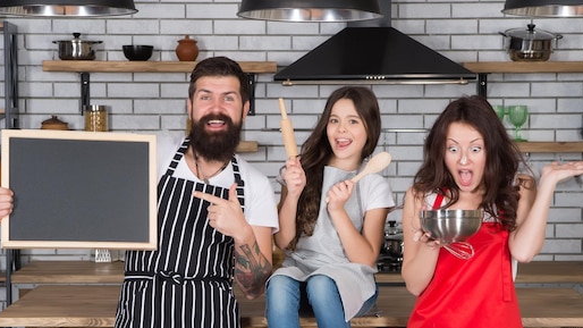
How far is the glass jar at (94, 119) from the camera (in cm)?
565.6
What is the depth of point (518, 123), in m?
5.660
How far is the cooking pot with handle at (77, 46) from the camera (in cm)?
559.8
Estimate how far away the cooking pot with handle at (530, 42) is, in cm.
568.0
